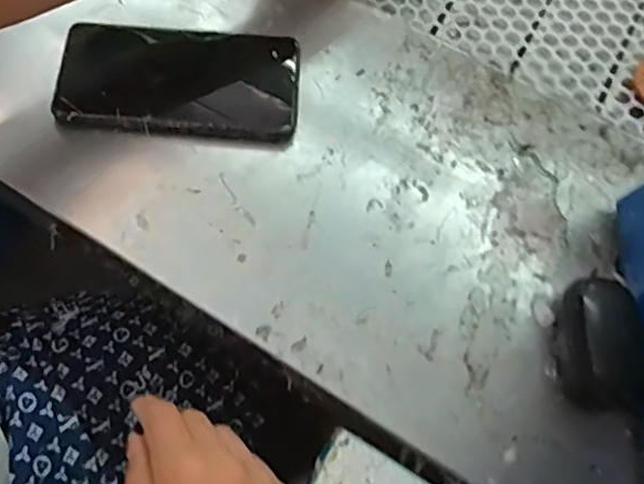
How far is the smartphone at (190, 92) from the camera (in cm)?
43.7
